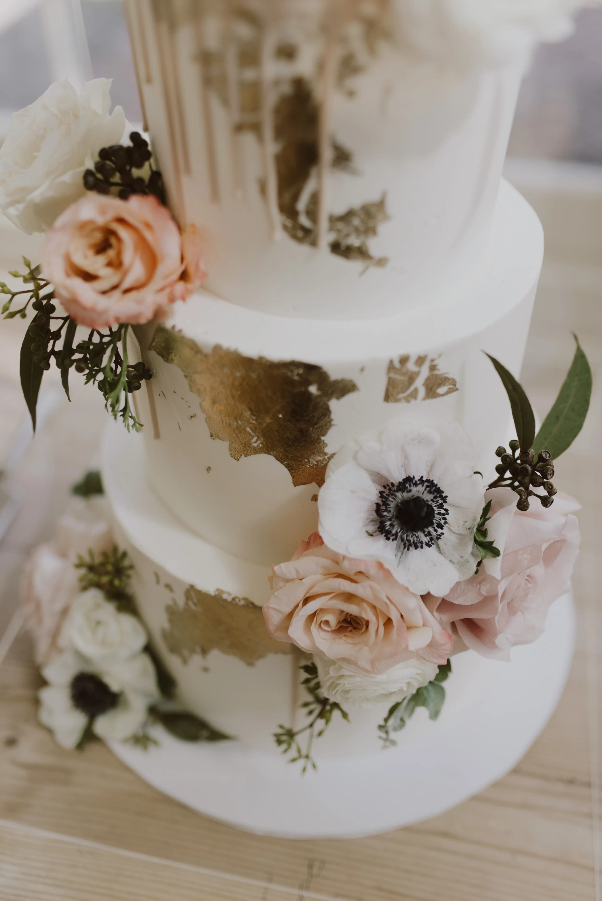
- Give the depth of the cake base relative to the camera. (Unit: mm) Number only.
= 558
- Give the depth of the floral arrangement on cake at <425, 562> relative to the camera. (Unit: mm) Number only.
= 423
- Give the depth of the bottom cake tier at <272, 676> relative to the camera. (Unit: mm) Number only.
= 507
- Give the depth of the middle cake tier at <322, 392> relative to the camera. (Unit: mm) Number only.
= 414
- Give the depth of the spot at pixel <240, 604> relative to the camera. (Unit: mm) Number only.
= 475
